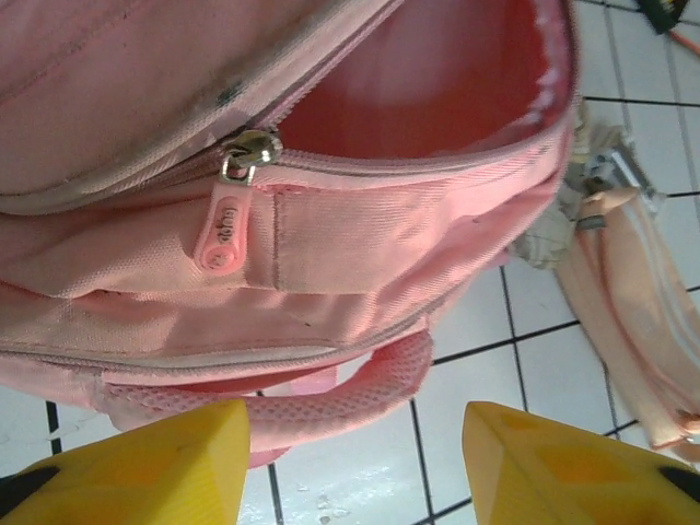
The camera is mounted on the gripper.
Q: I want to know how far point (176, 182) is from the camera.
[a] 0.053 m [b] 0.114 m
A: b
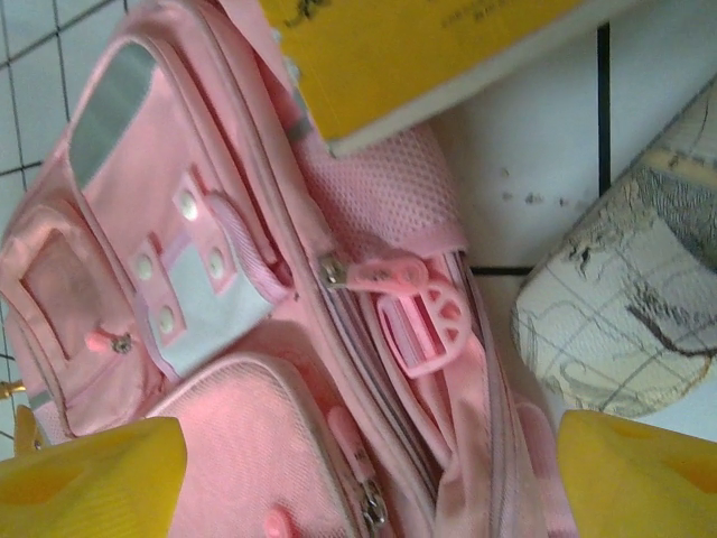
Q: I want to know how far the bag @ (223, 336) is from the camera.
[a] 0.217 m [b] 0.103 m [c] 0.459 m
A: a
